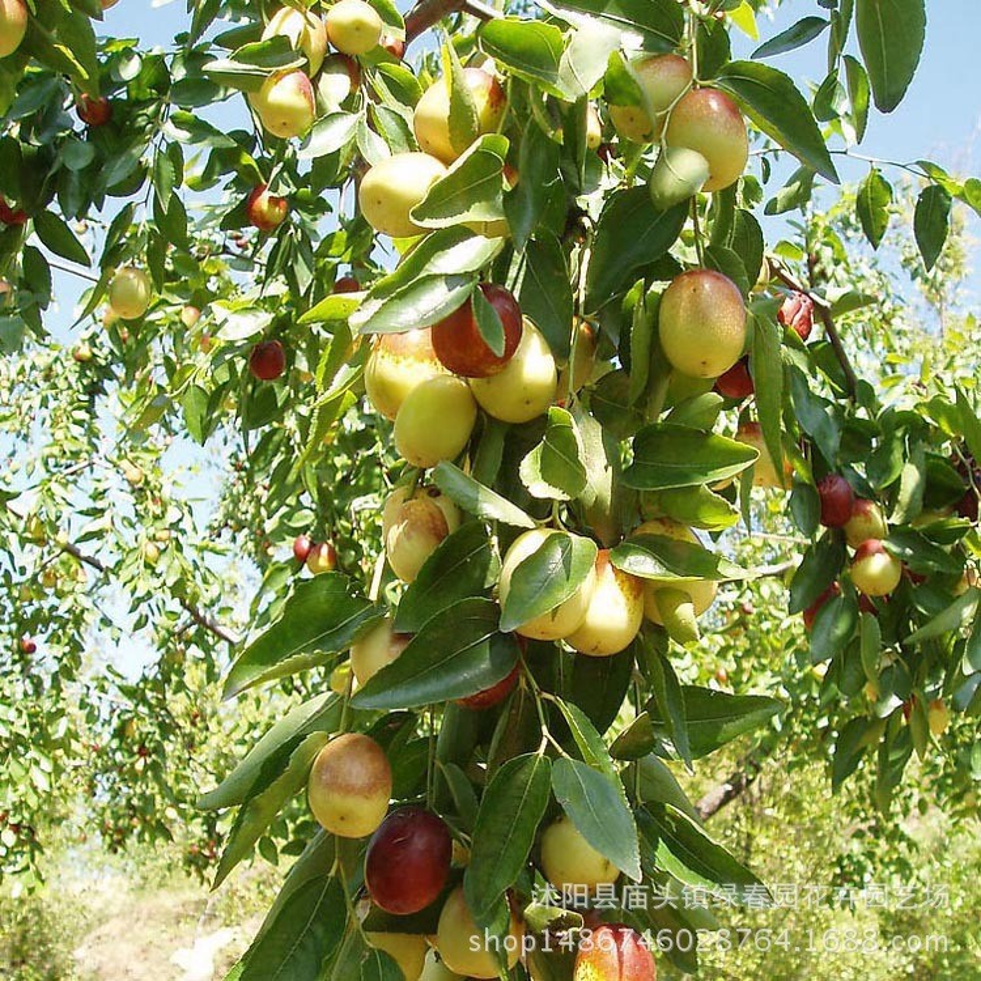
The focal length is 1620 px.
The span of the ripening jujube with red blush at (703, 323) from edge to edge is 29 millimeters.
At its longest, the green leaf at (445, 659) measures roughly 54 millimeters.
From the image, the width of the green leaf at (445, 659) is estimated at 27 millimeters.
The jujube fruit at (560, 612) is approximately 32 millimeters in width.
From where the picture was taken, the jujube fruit at (560, 612) is about 518 millimeters away.
The distance of the green leaf at (445, 659) from the ripening jujube with red blush at (703, 323) is about 142 millimeters.
